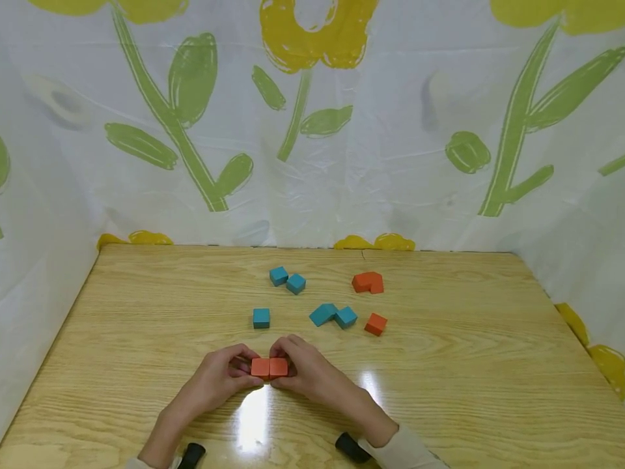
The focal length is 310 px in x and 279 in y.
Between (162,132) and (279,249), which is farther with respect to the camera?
(279,249)

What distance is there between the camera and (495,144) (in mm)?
569

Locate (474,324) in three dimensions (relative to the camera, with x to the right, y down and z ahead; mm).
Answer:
(316, 196, 631)

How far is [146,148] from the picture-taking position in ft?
1.683

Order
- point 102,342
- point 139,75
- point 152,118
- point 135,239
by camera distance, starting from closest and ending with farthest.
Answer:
1. point 139,75
2. point 152,118
3. point 102,342
4. point 135,239

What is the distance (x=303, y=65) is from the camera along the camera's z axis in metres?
0.419

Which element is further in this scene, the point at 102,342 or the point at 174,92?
the point at 102,342

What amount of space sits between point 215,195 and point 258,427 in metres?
2.508

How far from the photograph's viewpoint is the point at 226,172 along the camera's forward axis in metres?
0.564

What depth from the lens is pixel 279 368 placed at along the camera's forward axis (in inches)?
19.73

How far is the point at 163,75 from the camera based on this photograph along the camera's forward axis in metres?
0.420

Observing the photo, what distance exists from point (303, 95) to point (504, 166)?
1.336 ft

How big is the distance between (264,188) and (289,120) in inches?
6.28

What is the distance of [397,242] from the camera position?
73.8 cm

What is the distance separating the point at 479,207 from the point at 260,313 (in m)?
0.515

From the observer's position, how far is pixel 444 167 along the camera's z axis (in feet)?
1.960

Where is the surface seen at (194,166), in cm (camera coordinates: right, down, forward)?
(-21.4, -13.6, 53.6)

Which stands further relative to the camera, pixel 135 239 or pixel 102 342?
pixel 135 239

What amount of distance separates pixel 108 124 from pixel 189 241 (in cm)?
32.5

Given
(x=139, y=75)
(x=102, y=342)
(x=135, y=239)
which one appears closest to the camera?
(x=139, y=75)

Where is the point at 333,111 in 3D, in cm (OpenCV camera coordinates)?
(3.2, -20.9, 47.3)

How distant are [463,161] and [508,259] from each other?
0.338m

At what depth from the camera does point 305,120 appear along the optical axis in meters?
0.483
